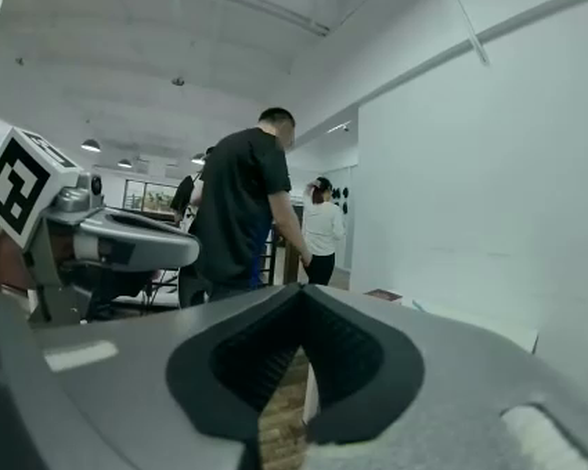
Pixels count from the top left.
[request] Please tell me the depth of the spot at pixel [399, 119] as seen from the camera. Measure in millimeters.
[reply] 1087 millimeters
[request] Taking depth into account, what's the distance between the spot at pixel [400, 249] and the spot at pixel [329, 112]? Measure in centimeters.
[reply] 136.0 centimeters
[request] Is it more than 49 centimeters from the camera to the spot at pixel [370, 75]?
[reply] yes
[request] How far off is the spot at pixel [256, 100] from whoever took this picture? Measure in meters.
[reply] 3.582 meters
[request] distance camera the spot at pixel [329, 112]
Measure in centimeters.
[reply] 168.3 centimeters
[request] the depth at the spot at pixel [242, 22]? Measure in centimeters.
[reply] 167.0 centimeters
